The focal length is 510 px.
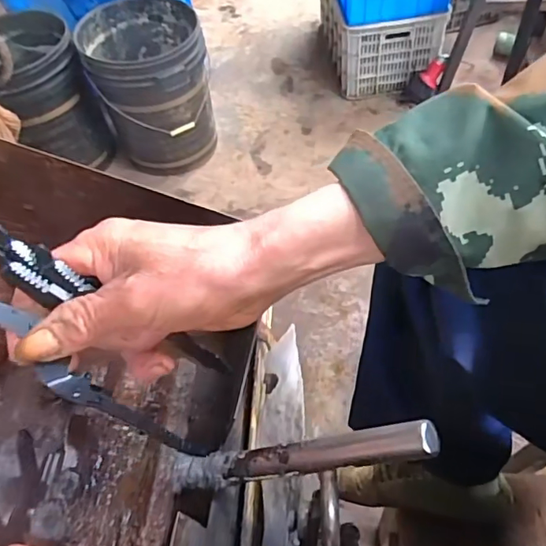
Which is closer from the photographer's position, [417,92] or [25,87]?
[25,87]

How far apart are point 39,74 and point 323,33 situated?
1225mm

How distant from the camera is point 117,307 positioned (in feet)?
0.840

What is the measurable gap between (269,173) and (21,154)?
1.417 meters

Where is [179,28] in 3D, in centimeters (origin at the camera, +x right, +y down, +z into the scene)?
(-30.6, -80.9, 174.8)

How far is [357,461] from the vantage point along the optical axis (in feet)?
0.918

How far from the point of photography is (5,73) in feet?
2.431

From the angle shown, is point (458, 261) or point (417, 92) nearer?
point (458, 261)

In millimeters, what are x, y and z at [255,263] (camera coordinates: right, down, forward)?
(-8, -5, 262)

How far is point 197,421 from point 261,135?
1.571 meters

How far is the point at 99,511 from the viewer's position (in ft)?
1.081

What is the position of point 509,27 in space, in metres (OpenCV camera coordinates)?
(0.989, -1.024, 2.118)

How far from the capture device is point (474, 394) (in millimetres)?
428

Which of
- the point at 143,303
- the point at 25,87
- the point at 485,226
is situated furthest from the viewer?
the point at 25,87

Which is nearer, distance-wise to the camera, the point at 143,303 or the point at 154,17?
the point at 143,303

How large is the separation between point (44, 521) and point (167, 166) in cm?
161.0

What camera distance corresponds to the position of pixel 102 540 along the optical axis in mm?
319

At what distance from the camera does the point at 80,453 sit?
0.348 m

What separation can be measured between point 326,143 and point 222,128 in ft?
1.376

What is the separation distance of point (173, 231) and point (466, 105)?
172 millimetres

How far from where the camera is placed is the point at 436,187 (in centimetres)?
27.0

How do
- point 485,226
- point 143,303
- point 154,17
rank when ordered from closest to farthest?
point 143,303
point 485,226
point 154,17

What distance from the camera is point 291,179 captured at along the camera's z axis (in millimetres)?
1779
